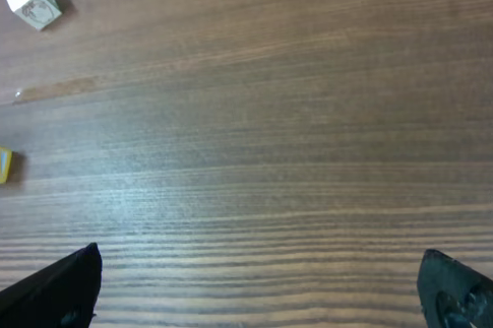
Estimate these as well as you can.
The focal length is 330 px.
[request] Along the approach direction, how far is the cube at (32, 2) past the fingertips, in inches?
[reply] 10.2
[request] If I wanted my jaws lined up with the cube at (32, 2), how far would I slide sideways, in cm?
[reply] left 21.5
